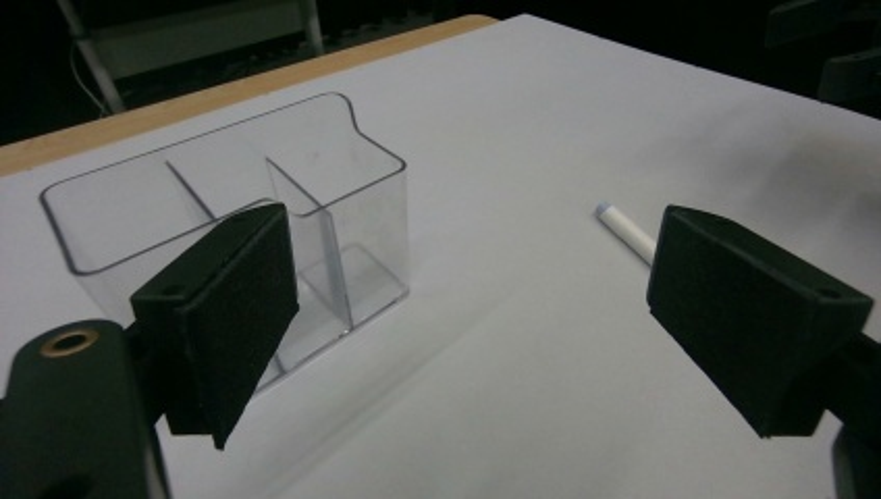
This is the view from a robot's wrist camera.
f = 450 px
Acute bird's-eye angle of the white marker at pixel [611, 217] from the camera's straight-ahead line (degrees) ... 25
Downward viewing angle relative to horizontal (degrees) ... 44
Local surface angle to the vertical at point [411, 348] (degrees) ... 90
